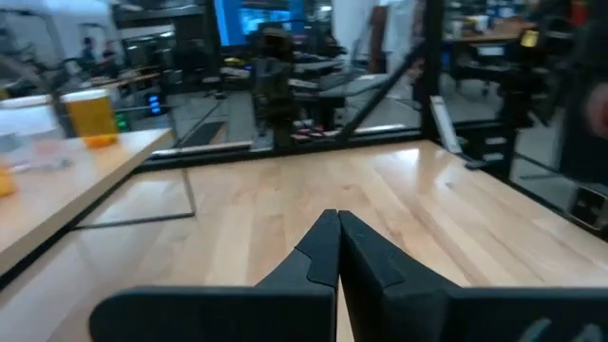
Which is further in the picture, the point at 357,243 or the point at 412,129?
the point at 412,129

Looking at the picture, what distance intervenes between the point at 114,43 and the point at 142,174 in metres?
4.505

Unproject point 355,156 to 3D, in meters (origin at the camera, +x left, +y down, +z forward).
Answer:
(-0.112, -0.041, 0.700)

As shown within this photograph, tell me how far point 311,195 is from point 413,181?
184 millimetres

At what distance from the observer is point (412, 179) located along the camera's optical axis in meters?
0.557

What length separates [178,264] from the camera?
38.4cm

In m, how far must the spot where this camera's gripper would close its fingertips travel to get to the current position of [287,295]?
0.076

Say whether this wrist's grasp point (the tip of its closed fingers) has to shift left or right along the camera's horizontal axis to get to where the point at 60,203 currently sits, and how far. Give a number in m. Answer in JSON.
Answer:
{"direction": "left", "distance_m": 0.192}

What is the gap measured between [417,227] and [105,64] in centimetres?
501.7

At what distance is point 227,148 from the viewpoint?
78.6cm

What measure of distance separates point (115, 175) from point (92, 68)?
493.1cm

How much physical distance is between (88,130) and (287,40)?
0.355 metres

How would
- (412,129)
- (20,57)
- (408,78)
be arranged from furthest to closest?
(20,57)
(412,129)
(408,78)

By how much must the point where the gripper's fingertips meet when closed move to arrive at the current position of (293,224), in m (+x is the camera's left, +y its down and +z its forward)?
(0.030, 0.055, 0.340)

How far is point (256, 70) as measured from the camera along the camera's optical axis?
53.1cm

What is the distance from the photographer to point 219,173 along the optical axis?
2.202ft

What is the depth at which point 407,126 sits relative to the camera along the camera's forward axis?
2.662ft

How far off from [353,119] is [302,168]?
19.0 centimetres

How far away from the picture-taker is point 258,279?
0.346 metres

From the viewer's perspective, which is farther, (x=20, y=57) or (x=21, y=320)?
(x=20, y=57)

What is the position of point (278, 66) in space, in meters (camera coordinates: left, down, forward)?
(0.049, -0.188, 0.539)

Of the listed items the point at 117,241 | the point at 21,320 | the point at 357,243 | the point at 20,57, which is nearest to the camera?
the point at 357,243

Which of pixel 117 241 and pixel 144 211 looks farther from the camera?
pixel 144 211

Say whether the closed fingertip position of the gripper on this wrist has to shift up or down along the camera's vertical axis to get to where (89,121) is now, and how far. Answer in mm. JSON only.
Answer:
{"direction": "up", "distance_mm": 83}

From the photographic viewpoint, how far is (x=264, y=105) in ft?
2.333

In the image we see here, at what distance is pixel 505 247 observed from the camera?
357 mm

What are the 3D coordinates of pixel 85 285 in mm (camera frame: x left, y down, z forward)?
(262, 132, 361)
